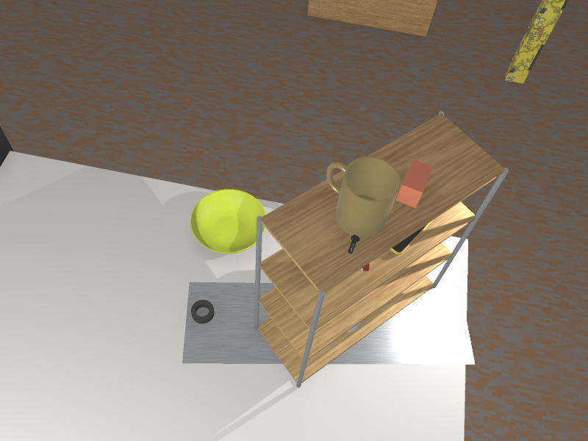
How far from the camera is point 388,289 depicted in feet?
4.04

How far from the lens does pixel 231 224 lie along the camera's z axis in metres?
1.48

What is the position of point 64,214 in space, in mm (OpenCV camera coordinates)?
(-594, -16, 1471)

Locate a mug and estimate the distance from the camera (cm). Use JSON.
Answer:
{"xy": [367, 185], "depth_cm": 95.0}

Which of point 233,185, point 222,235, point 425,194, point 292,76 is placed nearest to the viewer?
point 425,194

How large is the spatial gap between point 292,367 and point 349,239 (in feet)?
1.56

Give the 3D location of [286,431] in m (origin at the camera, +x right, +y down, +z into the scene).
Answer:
(-0.017, 0.451, 1.217)

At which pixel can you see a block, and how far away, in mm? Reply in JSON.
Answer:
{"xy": [414, 183], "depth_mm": 942}

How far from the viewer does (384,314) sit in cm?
137.0

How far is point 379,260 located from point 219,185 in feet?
4.76

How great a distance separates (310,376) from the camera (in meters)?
1.28

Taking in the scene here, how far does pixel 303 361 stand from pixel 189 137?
65.40 inches

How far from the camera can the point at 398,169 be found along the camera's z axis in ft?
3.33

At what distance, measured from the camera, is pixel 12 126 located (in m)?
2.54

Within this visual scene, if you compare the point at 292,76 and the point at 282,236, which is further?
the point at 292,76

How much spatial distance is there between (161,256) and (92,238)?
0.18 metres

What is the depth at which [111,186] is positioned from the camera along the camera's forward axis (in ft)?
5.01

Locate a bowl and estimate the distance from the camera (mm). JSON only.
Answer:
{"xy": [226, 221], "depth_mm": 1488}

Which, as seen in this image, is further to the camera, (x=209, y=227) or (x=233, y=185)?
(x=233, y=185)

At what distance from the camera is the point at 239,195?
1495 millimetres
